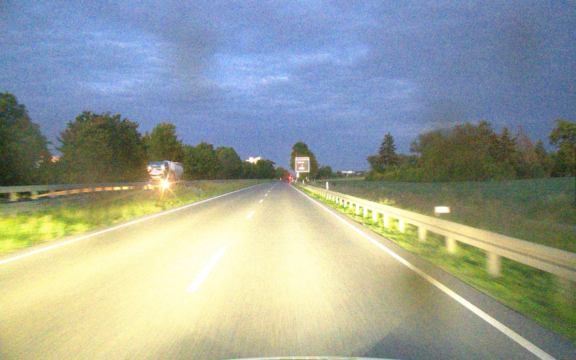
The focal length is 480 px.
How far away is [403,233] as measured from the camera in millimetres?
13634

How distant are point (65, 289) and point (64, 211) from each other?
9.94 meters

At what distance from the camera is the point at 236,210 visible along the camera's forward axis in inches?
915

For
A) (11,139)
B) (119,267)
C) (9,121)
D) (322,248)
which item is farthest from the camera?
(9,121)

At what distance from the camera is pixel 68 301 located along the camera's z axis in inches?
236

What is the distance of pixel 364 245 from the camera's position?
1114cm

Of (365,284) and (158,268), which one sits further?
(158,268)

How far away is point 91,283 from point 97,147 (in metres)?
48.9

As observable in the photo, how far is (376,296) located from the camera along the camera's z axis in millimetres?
6427

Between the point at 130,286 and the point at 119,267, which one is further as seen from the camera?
the point at 119,267

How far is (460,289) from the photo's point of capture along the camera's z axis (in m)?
6.80

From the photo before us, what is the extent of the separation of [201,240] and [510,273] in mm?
7013

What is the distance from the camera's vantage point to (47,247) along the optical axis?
10221mm

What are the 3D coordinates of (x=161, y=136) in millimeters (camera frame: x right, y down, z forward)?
(-21654, -6388, 79926)

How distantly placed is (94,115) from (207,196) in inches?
1115

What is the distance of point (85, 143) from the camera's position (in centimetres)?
5120

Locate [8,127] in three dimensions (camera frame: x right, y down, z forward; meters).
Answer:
(-27.82, -4.67, 47.48)

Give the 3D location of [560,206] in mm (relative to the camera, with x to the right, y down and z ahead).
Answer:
(10889, 1137, 19676)

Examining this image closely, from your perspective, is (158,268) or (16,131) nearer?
(158,268)

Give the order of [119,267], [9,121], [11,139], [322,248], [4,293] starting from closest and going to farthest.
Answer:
[4,293] < [119,267] < [322,248] < [11,139] < [9,121]

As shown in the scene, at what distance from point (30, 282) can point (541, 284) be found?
7.60m

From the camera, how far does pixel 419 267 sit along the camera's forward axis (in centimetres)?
848

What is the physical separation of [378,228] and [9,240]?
10143 mm
